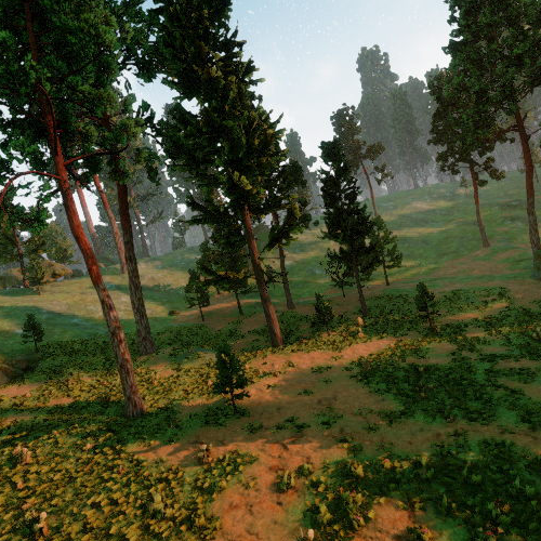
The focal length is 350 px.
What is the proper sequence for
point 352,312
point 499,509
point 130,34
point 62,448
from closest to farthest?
point 499,509, point 62,448, point 130,34, point 352,312

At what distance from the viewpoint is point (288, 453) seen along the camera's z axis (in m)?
13.8

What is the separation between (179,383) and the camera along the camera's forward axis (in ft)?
72.3

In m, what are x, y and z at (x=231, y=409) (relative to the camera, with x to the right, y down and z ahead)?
(-2.10, 7.25, 18.03)

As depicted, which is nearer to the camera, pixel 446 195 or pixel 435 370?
pixel 435 370

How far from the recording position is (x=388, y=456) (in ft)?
41.8

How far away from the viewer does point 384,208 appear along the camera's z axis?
79218 millimetres

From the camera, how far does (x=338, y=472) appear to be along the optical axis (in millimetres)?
12288

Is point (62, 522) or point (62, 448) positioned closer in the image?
point (62, 522)

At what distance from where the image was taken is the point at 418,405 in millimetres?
16033

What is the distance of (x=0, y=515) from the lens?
426 inches

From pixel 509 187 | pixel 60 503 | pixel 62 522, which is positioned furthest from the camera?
pixel 509 187

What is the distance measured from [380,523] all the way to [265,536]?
10.7ft

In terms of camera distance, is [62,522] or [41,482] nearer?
[62,522]

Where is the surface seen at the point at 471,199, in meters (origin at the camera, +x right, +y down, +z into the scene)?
(41.00, -14.54, 73.02)

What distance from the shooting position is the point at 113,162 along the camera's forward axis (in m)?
21.9

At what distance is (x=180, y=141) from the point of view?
2732cm

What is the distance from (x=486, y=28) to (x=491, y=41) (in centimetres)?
124

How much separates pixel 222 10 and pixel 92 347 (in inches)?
1194

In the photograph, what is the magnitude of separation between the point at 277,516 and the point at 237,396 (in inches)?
271

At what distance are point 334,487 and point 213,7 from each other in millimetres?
31483

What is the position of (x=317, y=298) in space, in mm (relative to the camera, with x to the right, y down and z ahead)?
(3817, 2279, 28806)

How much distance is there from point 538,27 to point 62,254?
253 feet
